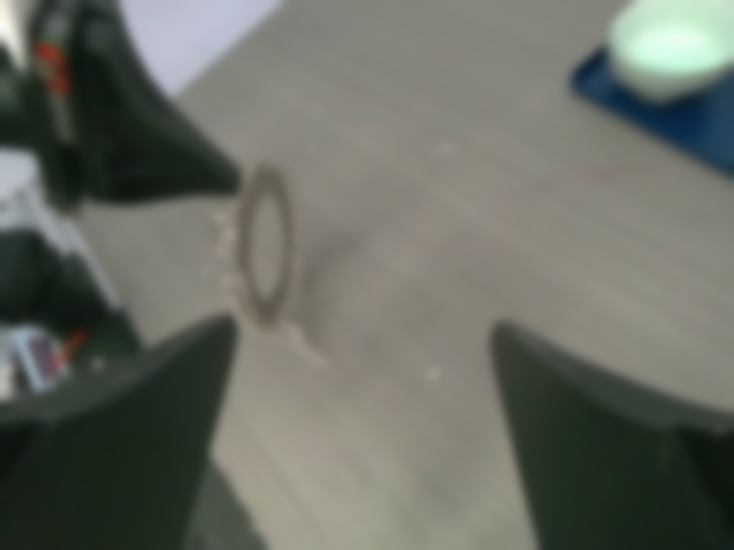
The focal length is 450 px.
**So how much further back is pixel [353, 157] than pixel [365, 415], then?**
about 13.4 centimetres

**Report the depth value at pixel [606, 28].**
about 48.4 centimetres

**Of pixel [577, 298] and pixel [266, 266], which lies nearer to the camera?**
pixel [577, 298]

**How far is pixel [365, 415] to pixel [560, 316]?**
about 17.9 centimetres

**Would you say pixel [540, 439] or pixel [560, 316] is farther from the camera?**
pixel [560, 316]

